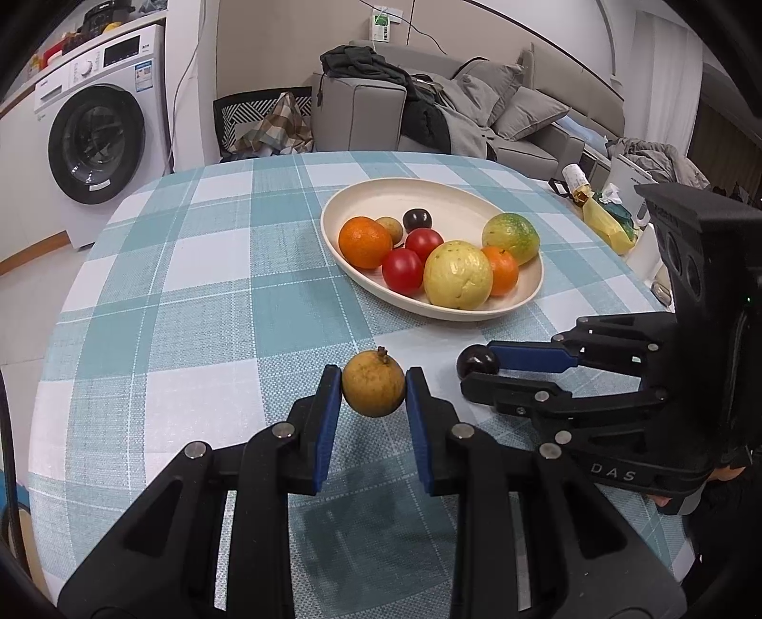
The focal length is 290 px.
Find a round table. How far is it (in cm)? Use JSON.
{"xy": [191, 286], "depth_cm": 19.4}
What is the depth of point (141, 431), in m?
0.11
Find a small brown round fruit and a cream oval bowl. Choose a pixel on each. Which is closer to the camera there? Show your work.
Small brown round fruit: at (374, 389), depth ≈ 10.8 cm
Cream oval bowl: at (454, 208), depth ≈ 30.4 cm
Comparison: 10.8 < 30.4
Answer: small brown round fruit
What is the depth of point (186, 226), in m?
0.25
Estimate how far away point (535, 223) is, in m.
0.34
